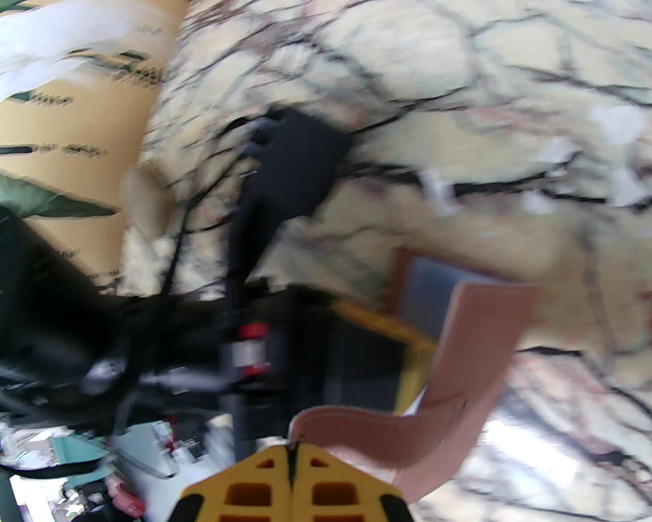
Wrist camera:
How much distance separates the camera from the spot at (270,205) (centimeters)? I'd estimate 13.2 centimeters.
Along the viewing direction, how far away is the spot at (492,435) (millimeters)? The spot at (492,435) sits about 141 millimeters away.
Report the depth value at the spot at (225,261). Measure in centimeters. 13.0 centimeters.
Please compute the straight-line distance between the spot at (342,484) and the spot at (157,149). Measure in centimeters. 49.6 centimeters or so.
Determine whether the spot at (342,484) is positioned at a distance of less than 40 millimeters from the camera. no
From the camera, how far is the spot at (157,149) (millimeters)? The depth is 455 millimeters.
